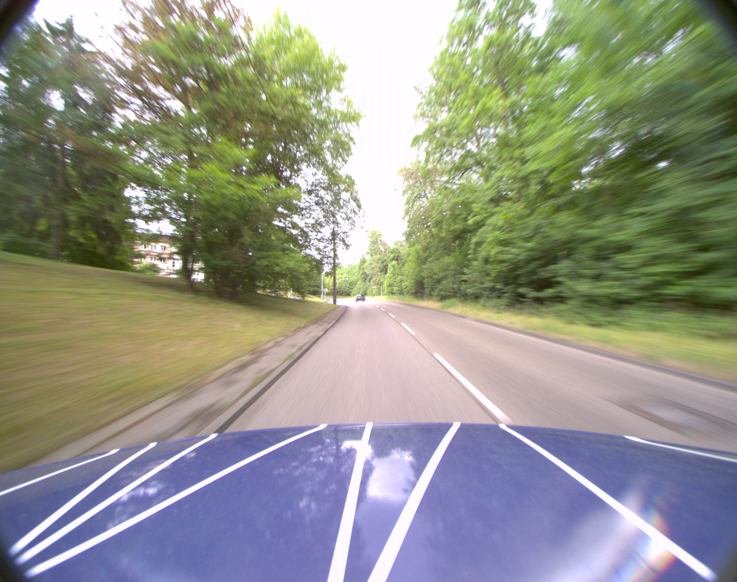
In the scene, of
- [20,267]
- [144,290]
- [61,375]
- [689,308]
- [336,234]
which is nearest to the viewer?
[61,375]

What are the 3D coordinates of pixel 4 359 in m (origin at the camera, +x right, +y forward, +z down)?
(-5.25, 3.72, 0.94)

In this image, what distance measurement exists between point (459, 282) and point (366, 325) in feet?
26.8

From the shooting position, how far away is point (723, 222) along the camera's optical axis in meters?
4.43

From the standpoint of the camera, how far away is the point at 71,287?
7.75m

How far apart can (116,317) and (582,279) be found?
1314cm

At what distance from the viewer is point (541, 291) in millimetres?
10817

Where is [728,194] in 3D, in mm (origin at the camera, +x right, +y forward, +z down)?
(6727, 4862, -1872)

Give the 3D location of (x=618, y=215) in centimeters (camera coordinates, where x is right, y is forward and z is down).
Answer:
(699, 728, -220)

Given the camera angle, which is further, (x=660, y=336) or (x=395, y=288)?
(x=395, y=288)

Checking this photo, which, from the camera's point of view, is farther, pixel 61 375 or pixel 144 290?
pixel 144 290

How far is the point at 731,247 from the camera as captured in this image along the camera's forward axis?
448 cm

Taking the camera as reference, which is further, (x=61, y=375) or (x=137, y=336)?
(x=137, y=336)

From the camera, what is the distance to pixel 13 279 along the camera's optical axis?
22.5ft

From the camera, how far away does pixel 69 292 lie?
7.32 metres

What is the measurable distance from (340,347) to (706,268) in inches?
328

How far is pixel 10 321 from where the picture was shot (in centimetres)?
477

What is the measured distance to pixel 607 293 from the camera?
6818 millimetres

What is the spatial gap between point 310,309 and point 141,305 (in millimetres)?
11832

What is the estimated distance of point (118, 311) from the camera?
7.01 metres

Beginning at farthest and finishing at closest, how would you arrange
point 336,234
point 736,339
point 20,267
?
point 336,234
point 20,267
point 736,339

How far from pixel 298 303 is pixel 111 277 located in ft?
40.9

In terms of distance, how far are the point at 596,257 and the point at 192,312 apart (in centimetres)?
1298
